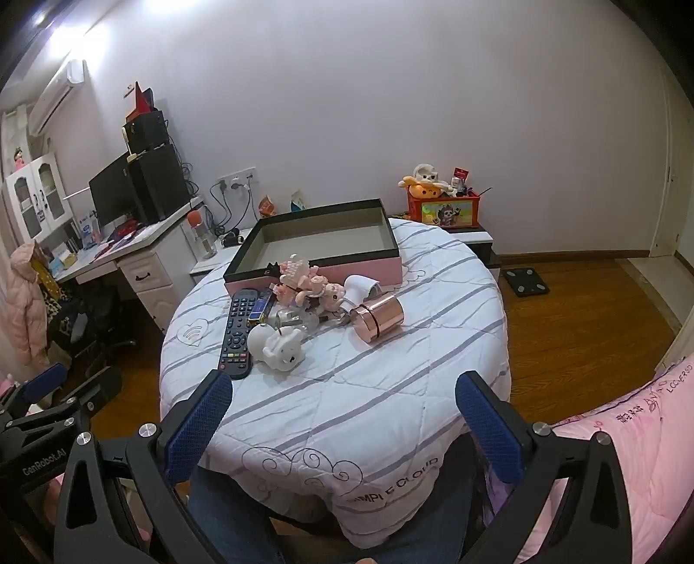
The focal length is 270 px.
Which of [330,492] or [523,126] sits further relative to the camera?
[523,126]

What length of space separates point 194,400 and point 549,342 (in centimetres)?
144.6

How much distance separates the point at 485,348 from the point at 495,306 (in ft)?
0.273

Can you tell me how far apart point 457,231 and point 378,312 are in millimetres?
1022

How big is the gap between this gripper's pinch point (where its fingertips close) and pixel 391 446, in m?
0.146

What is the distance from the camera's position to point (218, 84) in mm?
941

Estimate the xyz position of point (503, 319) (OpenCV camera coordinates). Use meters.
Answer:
(0.224, 0.031, 0.322)

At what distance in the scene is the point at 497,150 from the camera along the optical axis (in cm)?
110.7

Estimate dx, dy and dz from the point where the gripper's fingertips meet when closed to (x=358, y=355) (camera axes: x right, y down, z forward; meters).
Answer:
(0.018, 0.031, 0.179)

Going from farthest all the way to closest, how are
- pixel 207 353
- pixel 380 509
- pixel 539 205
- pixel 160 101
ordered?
1. pixel 539 205
2. pixel 160 101
3. pixel 207 353
4. pixel 380 509

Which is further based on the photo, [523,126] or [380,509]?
[523,126]

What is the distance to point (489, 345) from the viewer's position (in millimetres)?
286

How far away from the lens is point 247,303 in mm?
385

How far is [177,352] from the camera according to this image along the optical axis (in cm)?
36.0

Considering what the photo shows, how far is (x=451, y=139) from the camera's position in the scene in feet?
3.656

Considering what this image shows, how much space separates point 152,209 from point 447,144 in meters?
1.520

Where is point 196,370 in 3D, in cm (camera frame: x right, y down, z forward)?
(-20.3, 10.2, 32.5)

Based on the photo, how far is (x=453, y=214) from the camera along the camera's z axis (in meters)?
1.127

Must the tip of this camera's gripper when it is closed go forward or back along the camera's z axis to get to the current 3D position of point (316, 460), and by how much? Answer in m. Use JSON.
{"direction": "forward", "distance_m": 0.091}

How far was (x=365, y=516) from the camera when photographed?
0.208 metres

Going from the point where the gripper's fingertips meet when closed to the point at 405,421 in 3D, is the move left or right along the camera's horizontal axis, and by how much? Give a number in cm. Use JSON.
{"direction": "right", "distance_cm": 6.0}

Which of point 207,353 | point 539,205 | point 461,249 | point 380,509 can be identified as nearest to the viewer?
point 380,509

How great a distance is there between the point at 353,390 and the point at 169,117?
5.489 feet

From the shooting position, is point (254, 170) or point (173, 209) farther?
point (254, 170)

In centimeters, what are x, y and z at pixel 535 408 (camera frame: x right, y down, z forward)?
(77.8, 44.8, 80.0)

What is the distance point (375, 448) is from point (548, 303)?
1520 mm

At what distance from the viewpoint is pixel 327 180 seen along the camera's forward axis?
129.5cm
